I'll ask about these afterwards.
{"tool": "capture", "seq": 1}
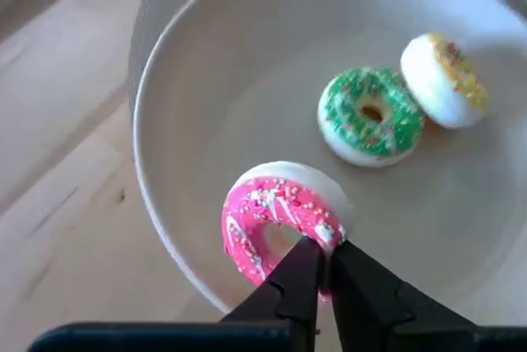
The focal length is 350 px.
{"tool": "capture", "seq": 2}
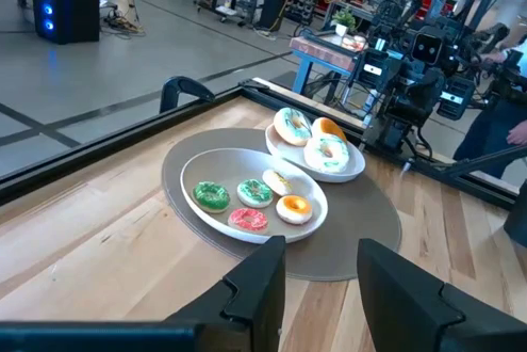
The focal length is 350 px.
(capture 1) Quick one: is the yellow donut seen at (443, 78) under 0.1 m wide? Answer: Yep
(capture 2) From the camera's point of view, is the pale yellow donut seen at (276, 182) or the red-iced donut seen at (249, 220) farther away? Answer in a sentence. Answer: The pale yellow donut is more distant.
